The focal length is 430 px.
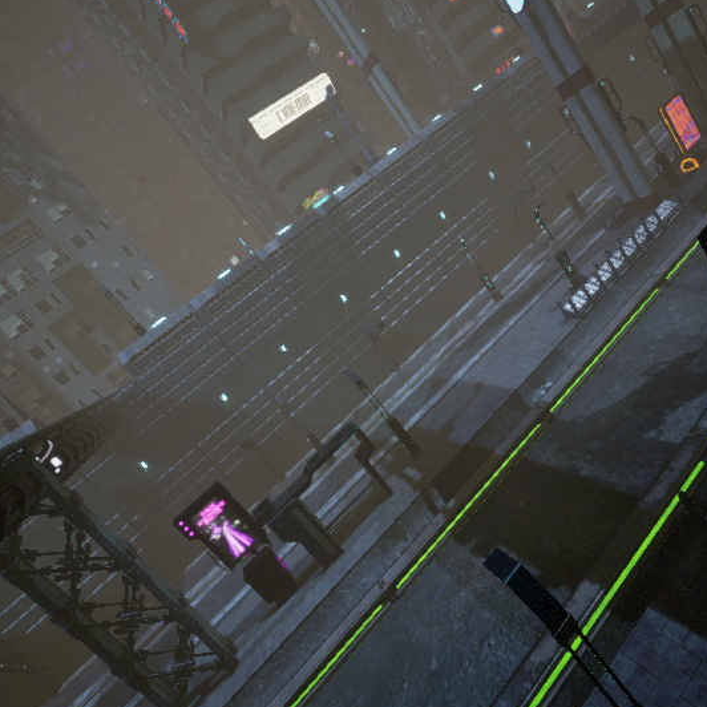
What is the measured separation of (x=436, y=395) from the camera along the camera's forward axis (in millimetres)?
26198

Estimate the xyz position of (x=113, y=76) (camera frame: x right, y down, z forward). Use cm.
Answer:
(-3574, -4148, 6211)

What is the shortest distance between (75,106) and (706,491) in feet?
263

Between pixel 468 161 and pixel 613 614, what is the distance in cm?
3494

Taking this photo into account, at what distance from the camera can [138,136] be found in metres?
63.4

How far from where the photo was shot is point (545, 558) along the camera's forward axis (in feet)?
46.0

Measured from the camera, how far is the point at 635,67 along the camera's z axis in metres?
43.4

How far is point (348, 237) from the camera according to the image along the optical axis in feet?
109

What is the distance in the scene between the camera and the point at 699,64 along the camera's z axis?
2850 centimetres

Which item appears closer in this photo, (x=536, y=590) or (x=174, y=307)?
(x=536, y=590)

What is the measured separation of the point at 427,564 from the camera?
1711 cm

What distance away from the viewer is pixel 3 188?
1632 inches

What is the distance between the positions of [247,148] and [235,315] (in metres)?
23.4

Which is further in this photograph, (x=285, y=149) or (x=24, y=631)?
(x=285, y=149)

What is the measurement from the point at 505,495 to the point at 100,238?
1629 inches

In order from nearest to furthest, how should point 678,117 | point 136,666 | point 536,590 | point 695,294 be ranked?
point 536,590, point 136,666, point 695,294, point 678,117

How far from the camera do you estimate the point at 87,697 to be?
80.0 feet

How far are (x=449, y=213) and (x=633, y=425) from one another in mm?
25472

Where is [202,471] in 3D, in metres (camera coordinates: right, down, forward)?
(-10.45, 8.09, 30.18)

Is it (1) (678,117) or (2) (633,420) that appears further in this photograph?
(1) (678,117)

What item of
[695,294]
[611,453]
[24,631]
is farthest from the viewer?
[24,631]

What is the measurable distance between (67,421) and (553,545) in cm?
2174

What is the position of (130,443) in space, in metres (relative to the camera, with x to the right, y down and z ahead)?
(-14.69, 5.85, 28.70)
